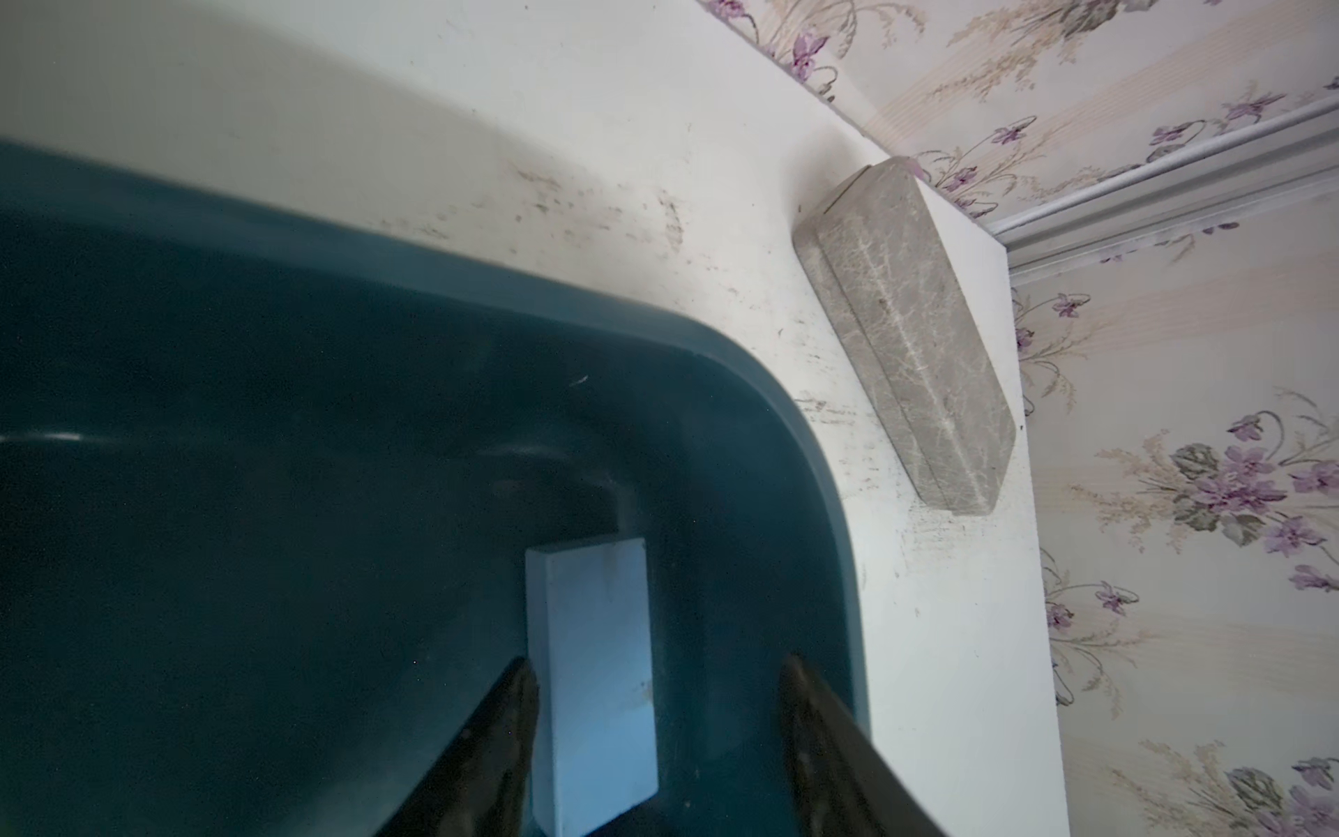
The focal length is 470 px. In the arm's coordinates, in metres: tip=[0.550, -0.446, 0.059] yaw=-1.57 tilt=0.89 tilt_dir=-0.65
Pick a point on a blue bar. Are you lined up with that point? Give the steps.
Blue bar: pixel (591, 674)
Where the gripper would land if lowered vertically: (599, 648)
Offset right in the picture ≈ -0.002 m
Offset up in the picture ≈ -0.005 m
Picture right, in the arm's axes = (cos(yaw), sin(yaw)) = (cos(-1.57), sin(-1.57)) = (0.001, -1.000)
Picture up, in the arm's axes = (-sin(yaw), cos(yaw)) = (1.000, 0.001)
Move = offset right × picture right + offset up × picture up = -0.002 × (0.001, -1.000) + (-0.005) × (1.000, 0.001) = (-0.005, 0.002) m
New position = tip + move = (0.550, -0.446) + (-0.005, 0.002) = (0.545, -0.444) m
Length of the move = √((-0.005)² + 0.002²) = 0.005 m
Lined up (within 0.02 m)? 0.005 < 0.02, so yes
